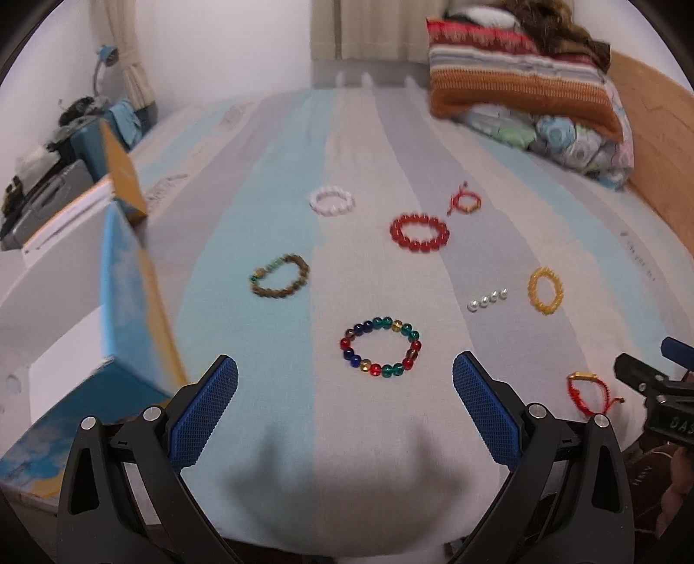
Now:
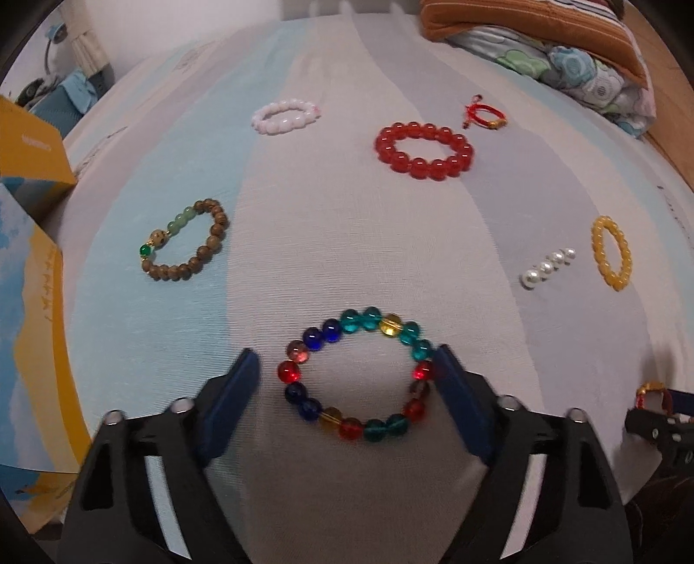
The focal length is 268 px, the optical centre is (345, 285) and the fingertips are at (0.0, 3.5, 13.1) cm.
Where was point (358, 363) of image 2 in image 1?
[379, 341]
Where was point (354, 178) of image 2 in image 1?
[377, 250]
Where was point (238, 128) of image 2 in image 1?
[300, 204]
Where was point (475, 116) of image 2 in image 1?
[457, 204]
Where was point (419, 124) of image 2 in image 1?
[418, 214]
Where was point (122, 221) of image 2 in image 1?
[221, 256]
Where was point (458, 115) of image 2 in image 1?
[446, 203]
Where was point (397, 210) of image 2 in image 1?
[400, 270]
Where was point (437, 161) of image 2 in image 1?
[425, 242]
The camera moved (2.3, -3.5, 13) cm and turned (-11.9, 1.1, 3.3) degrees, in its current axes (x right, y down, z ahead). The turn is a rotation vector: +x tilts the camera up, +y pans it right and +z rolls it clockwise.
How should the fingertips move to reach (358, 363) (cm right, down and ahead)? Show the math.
Match in image 1: (379, 341)
Lens distortion: small
Without the rotation = (379, 341) rotated by (11.9, -1.1, -3.3) degrees = (375, 283)
Parallax in y = 283 − 363 = -80 px
Pixels from centre = 283 − 285 = -2 px
Depth = (focal length × move down − pixels from centre × move ahead) ÷ parallax = (268 × (-3.5) − (-2) × 13) ÷ (-80) = (-938 − (-26)) ÷ (-80) = -912 ÷ (-80) = 11.4 cm
Right of the camera = (x − centre x) × depth ÷ focal length = (358 − 345) × 11.4 ÷ 268 = 0.6 cm
Down from the camera = (y − centre y) × depth ÷ focal length = (363 − 285) × 11.4 ÷ 268 = 3.3 cm
Offset = (right, down, depth) − fingertips = (0.6, 3.3, 11.4) − (0.0, 3.5, 13.1) = (0.6, -0.2, -1.7) cm
Between the fingers? yes
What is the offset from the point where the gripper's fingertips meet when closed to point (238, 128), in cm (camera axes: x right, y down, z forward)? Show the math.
Match in image 1: (300, 204)
Lens distortion: too large to triangulate
Estimated depth ≈ 21.3 cm
Right of the camera ≈ -10.4 cm
Down from the camera ≈ -15.3 cm
Offset = (right, down, depth) − fingertips = (-10.4, -15.3, 21.3) − (0.0, 3.5, 13.1) = (-10.4, -18.8, 8.2) cm
Between the fingers? no
